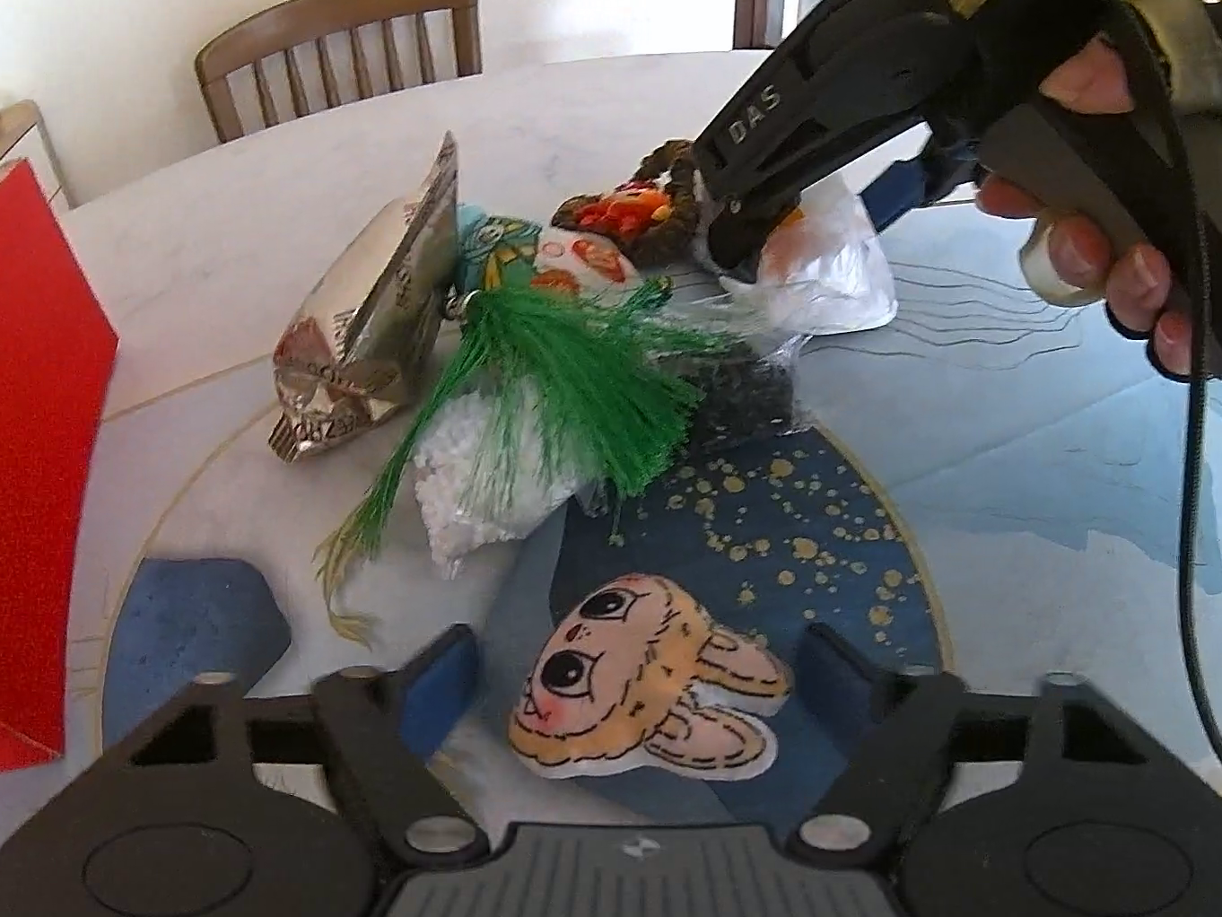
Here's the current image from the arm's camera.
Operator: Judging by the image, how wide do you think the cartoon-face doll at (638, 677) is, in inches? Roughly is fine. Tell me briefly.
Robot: The cartoon-face doll at (638, 677) has a width of 2 in.
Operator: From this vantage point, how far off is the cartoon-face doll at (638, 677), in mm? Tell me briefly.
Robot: In camera coordinates, the cartoon-face doll at (638, 677) has a depth of 130 mm.
